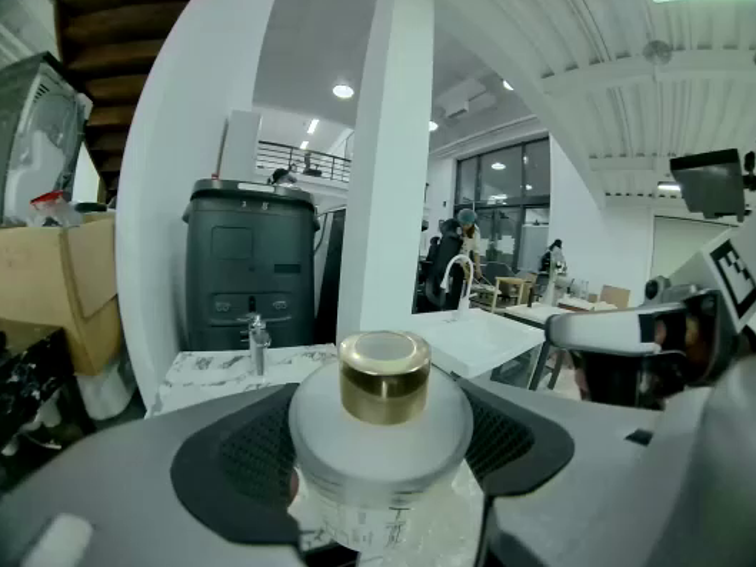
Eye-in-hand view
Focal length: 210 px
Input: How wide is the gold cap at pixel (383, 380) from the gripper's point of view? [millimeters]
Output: 29 mm
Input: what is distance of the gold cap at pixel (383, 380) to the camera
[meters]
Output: 0.060 m
